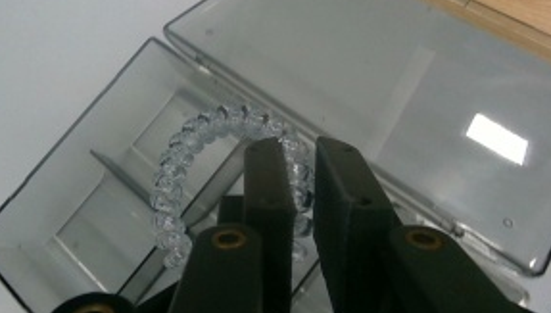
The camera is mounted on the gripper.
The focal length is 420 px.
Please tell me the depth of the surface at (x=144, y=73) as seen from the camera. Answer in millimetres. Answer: 200 millimetres
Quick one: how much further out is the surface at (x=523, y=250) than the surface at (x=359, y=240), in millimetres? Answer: 103 millimetres
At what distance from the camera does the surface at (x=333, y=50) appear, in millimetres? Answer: 221 millimetres
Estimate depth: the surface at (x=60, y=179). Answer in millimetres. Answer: 194 millimetres
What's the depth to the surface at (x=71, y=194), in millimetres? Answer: 208 millimetres
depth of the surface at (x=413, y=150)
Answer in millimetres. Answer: 200 millimetres
